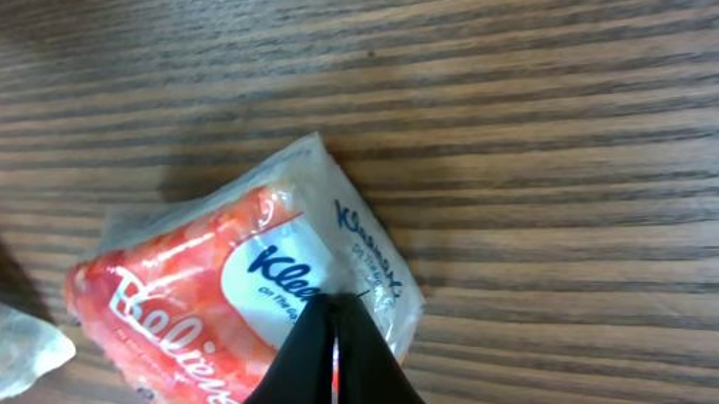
- distance from fingertips to the packet located at [187, 298]: 31 mm
